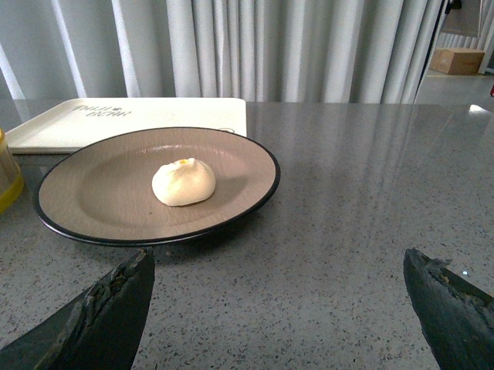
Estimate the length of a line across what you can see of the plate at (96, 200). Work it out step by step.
Real size ≈ 21.4 cm
Edge pixels: (35, 206), (278, 166)
Size in the image = √((278 − 35)² + (206 − 166)²) = 246 px
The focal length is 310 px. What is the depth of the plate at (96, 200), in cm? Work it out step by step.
Depth = focal length × real size / size in the image = 310 × 21.4 / 246 = 27.0 cm
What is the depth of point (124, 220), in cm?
26.9
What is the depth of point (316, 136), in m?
0.523
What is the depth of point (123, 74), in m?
0.713
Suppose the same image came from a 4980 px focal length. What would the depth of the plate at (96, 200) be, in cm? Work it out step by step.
Depth = focal length × real size / size in the image = 4980 × 21.4 / 246 = 433.2 cm
